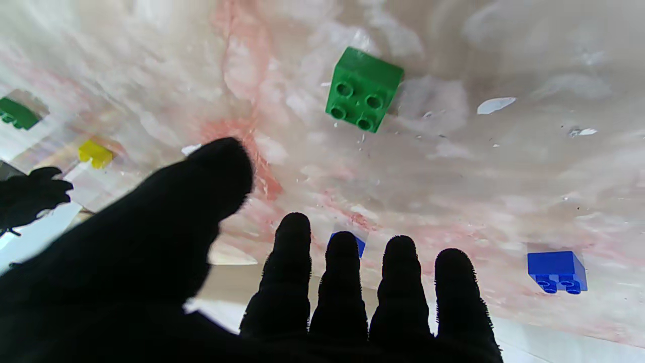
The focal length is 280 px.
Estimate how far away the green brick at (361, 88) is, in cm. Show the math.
Real size: about 3.6 cm
Endpoints: (348, 122), (375, 57)
Size in pixels = sqrt((375 - 348)^2 + (122 - 57)^2) = 70 px
Depth = focal length * real size / size in pixels = 280 * 3.6 / 70 = 14.4 cm
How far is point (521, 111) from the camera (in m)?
0.14
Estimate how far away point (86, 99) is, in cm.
27.0
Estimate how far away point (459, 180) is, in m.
0.19
